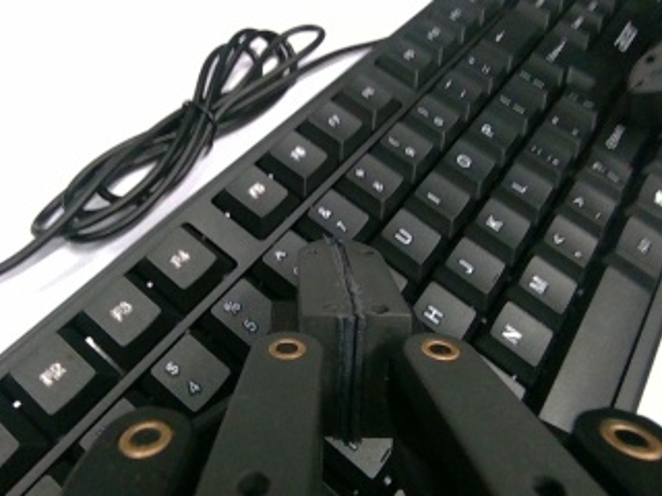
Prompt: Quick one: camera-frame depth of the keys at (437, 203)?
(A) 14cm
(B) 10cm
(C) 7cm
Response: (A) 14cm

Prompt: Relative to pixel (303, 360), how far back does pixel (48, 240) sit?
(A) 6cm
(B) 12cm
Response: (A) 6cm

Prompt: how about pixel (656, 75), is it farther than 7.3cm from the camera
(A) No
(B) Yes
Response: (B) Yes

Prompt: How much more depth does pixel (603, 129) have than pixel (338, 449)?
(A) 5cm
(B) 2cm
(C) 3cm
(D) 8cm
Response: (D) 8cm

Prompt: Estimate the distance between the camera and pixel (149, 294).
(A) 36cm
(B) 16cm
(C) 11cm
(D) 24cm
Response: (C) 11cm

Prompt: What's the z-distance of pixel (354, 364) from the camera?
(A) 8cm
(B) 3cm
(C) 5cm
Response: (A) 8cm

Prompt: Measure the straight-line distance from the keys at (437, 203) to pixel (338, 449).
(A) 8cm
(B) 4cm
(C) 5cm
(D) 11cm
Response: (A) 8cm

